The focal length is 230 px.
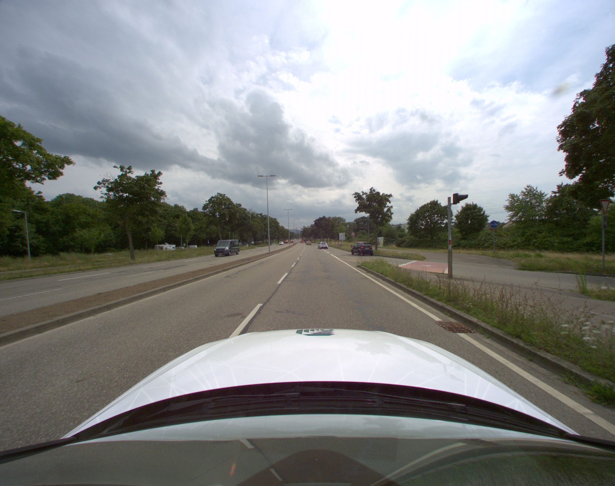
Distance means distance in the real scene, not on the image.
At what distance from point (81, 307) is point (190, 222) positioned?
3148 cm

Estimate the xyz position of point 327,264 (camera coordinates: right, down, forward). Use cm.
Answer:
(111, 153, 1599)

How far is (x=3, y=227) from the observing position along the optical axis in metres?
26.2

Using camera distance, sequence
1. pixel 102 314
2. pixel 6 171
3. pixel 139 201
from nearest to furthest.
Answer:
1. pixel 102 314
2. pixel 6 171
3. pixel 139 201

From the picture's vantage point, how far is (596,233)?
32.5m

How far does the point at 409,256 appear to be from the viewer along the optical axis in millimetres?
21497

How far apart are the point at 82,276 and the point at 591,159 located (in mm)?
28187

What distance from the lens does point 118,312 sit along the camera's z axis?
17.2 ft

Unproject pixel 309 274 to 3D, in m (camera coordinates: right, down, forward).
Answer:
(-0.09, 1.54, 10.88)

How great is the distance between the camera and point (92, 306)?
17.4ft

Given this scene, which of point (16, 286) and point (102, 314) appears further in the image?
point (16, 286)

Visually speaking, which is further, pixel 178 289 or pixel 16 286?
pixel 16 286

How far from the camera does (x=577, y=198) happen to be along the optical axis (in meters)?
13.0

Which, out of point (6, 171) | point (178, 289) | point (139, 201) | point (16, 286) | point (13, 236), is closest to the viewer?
point (178, 289)

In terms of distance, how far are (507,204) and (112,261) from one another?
64.3 metres

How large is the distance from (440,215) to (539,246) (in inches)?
792

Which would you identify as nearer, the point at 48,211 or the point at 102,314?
the point at 102,314

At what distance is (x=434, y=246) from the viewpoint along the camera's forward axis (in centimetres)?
5393

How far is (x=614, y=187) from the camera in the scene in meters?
12.9

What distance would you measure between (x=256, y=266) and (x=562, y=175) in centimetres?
1920

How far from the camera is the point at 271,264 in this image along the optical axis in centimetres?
1599

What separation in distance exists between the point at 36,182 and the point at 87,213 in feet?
97.5

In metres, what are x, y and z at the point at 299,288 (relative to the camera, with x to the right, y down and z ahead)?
(-0.40, 1.52, 7.63)
